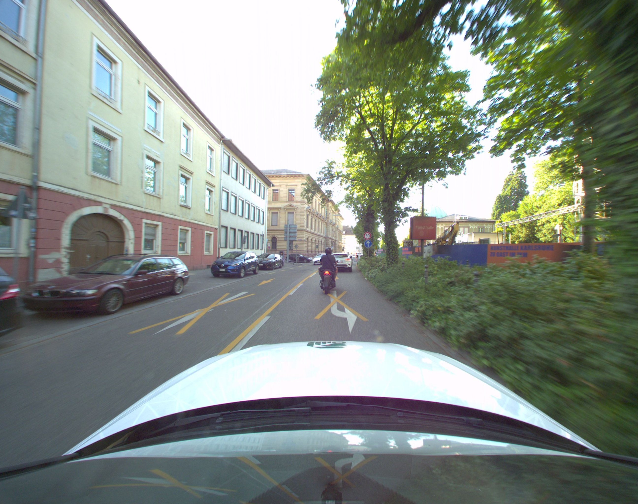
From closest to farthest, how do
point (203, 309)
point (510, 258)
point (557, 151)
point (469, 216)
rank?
point (557, 151), point (510, 258), point (203, 309), point (469, 216)

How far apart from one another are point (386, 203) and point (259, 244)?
24056 mm

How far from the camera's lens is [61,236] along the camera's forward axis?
8.60 meters

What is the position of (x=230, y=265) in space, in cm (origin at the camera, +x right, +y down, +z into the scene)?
(-547, 86, 1407)

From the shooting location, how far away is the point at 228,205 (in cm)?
2287

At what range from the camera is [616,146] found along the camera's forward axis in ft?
6.86

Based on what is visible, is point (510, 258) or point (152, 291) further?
point (152, 291)

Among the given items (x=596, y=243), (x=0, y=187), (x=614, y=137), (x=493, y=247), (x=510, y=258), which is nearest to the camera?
(x=614, y=137)

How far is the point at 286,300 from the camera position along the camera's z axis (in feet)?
24.7

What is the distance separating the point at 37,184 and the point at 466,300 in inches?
504

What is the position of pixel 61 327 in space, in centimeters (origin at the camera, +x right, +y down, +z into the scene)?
(-539, 156, 492)

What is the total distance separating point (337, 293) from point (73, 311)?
6972mm

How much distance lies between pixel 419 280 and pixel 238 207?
21.9 metres

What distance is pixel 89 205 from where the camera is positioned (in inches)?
376

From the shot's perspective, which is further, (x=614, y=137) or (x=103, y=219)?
(x=103, y=219)

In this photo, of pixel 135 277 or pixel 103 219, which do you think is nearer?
pixel 135 277

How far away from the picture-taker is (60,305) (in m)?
5.32

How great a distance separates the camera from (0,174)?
707cm

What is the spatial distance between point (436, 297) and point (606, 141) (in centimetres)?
417

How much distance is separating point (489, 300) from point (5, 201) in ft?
42.5

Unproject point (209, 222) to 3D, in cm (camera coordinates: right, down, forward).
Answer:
(-933, -226, 1949)

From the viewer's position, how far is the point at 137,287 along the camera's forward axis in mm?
6728

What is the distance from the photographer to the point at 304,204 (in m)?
46.4
